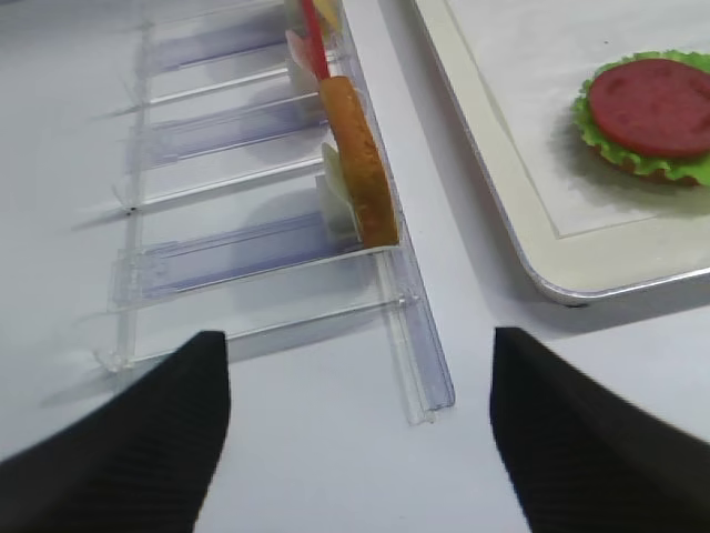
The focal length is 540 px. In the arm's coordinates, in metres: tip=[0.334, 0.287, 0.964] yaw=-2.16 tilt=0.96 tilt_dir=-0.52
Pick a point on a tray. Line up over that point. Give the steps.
Tray: pixel (578, 267)
Going straight down, the gripper lands at: (392, 489)
Gap right in the image ≈ 0.110 m
Gap up in the image ≈ 0.112 m
Image right, in the arm's axes = (cos(yaw), sin(yaw)) = (cos(-2.16), sin(-2.16)) = (-0.556, -0.831)
Image up, in the arm's axes = (-sin(yaw), cos(yaw)) = (0.831, -0.556)
Move = gap right * image right + gap up * image up = 0.110 * (-0.556, -0.831) + 0.112 * (0.831, -0.556) = (0.032, -0.154) m
Target = tip + move = (0.334, 0.287) + (0.032, -0.154) = (0.366, 0.133) m
Distance to move = sqrt(0.032^2 + (-0.154)^2) = 0.157 m
Lined up before the move (within 0.02 m)? 0.157 >= 0.02, so no
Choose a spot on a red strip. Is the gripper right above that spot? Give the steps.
Red strip: pixel (318, 60)
Going straight down, the gripper lands at: (392, 489)
Gap right in the image ≈ -0.033 m
Gap up in the image ≈ 0.245 m
Image right, in the arm's axes = (cos(yaw), sin(yaw)) = (cos(-2.16), sin(-2.16)) = (-0.556, -0.831)
Image up, in the arm's axes = (-sin(yaw), cos(yaw)) = (0.831, -0.556)
Move = gap right * image right + gap up * image up = -0.033 * (-0.556, -0.831) + 0.245 * (0.831, -0.556) = (0.222, -0.109) m
Target = tip + move = (0.334, 0.287) + (0.222, -0.109) = (0.556, 0.178) m
Distance to move = sqrt(0.222^2 + (-0.109)^2) = 0.247 m
Lined up (within 0.02 m)? 0.247 >= 0.02, so no
